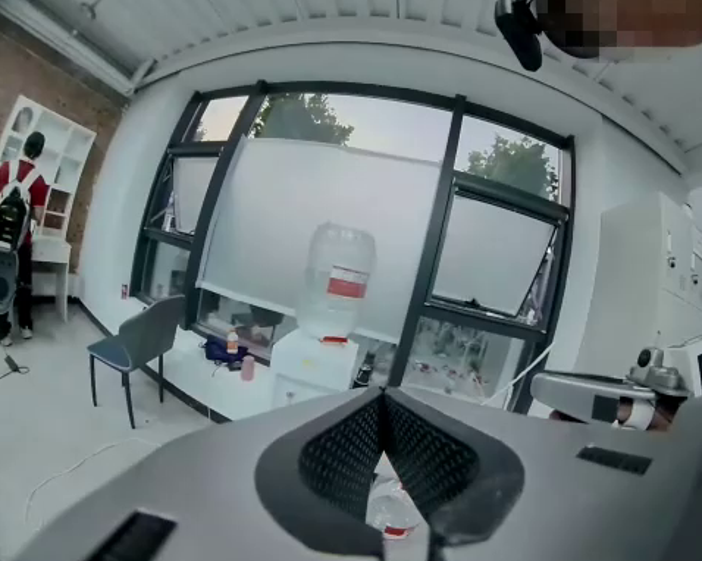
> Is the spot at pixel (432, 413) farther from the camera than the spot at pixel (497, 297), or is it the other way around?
spot at pixel (497, 297)
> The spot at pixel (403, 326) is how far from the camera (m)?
1.26
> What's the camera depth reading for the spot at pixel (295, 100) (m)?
1.56
